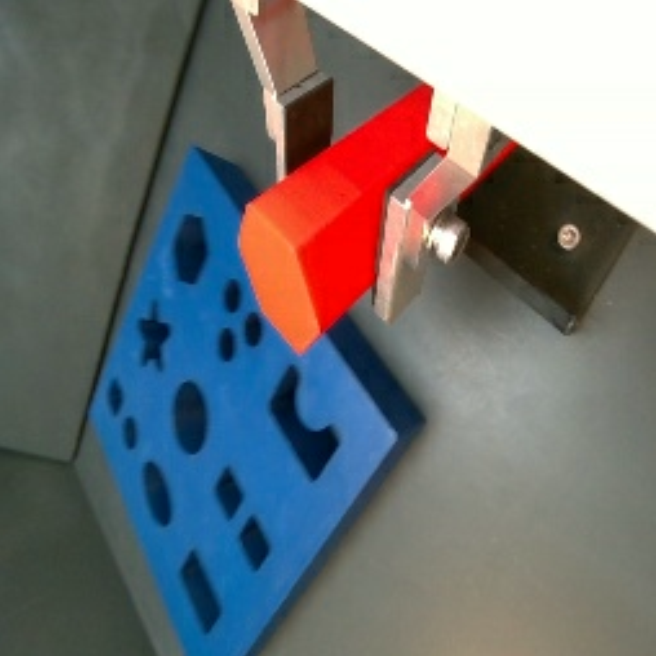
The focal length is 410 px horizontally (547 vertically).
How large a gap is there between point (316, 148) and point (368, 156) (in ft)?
0.071

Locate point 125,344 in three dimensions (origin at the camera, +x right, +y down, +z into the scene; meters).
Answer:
(-0.182, 0.011, 0.358)

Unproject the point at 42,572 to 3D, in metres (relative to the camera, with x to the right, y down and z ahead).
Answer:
(-0.301, 0.193, 0.416)

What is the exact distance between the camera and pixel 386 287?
0.131 meters

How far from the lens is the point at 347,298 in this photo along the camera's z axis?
0.443 ft

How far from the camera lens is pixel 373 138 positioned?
0.145 m

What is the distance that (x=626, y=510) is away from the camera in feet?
0.675

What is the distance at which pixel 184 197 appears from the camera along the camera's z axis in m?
0.314

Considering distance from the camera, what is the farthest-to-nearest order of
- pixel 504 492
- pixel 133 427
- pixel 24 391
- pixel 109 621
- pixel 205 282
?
pixel 24 391 > pixel 109 621 > pixel 133 427 > pixel 205 282 > pixel 504 492

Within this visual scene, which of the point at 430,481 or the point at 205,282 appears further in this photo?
the point at 205,282

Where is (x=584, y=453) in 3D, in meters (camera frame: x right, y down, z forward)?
(0.137, 0.050, 0.215)

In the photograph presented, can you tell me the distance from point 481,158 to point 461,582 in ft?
0.709

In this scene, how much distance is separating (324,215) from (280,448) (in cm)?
16.6

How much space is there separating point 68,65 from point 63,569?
1.259 ft

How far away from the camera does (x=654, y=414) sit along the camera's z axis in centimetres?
20.0

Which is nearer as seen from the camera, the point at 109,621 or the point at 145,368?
the point at 145,368

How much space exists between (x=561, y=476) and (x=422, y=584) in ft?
0.332

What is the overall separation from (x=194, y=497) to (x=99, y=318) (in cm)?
23.4

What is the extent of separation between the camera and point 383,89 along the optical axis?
0.279 metres

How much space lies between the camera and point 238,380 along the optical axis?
0.924ft

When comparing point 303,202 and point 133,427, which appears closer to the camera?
point 303,202

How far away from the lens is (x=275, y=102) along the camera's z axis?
13.4 centimetres

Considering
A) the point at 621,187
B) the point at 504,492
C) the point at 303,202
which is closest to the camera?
the point at 621,187
